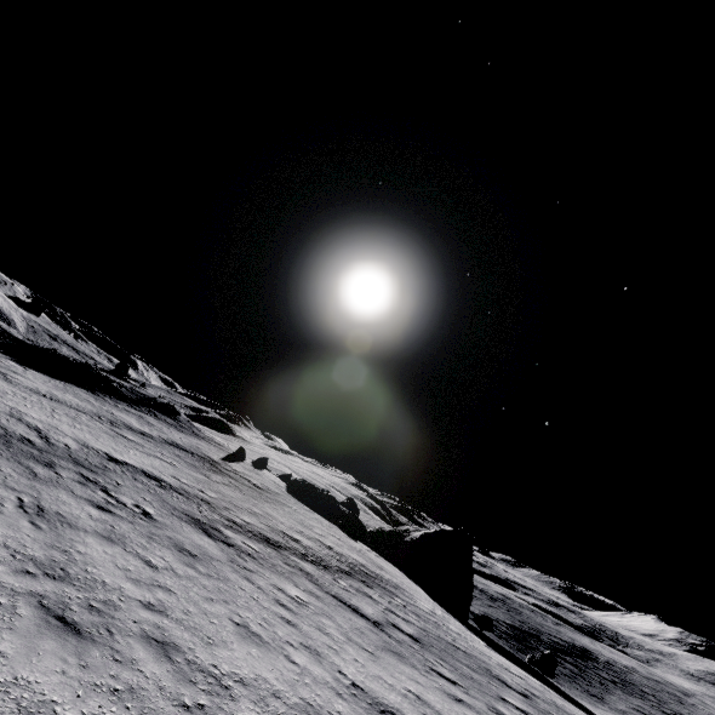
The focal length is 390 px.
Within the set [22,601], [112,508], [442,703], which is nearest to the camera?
[22,601]

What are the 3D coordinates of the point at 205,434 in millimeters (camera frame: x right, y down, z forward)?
(-19202, 9807, 48783)

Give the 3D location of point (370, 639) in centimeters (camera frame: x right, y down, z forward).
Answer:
(40, 900, 1239)

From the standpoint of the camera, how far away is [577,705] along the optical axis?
1837cm

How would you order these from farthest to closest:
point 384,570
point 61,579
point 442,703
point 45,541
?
point 384,570 → point 442,703 → point 45,541 → point 61,579

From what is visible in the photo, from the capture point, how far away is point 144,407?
43203mm

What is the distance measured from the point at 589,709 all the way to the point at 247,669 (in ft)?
73.7

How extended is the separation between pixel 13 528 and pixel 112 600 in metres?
2.80

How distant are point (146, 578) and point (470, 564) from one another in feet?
112

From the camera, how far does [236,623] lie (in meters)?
9.08

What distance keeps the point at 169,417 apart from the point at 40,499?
38.7 meters

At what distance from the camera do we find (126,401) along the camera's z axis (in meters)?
41.5

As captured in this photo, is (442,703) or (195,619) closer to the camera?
(195,619)

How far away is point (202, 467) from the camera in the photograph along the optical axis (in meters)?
28.5

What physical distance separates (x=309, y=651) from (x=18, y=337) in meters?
56.5

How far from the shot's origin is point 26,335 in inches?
2031

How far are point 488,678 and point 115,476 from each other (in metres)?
16.3

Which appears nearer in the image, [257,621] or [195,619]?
[195,619]

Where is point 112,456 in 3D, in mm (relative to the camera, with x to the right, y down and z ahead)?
(-11819, 4793, 18594)

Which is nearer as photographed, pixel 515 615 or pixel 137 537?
pixel 137 537

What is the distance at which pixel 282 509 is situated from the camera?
2776 cm

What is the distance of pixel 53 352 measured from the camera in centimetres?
4367

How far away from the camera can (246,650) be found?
8.19m
